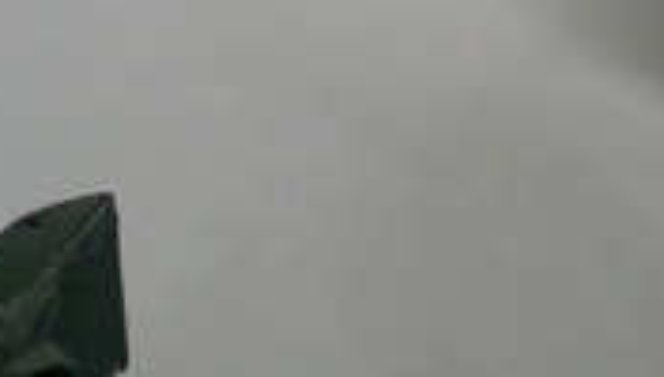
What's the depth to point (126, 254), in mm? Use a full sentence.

From the viewpoint of this photo, point (126, 254) is 169 mm away.

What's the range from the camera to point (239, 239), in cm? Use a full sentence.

In this image, the depth of point (239, 239) is roughly 16.9 cm.

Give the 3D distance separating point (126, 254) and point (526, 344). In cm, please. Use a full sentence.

The distance from point (126, 254) to point (526, 344) is 8.2 cm.

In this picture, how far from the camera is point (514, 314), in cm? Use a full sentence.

Point (514, 314) has a depth from the camera of 15.7 cm.

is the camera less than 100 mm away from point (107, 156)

no

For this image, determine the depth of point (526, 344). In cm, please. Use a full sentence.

The range from the camera to point (526, 344) is 15.3 cm.

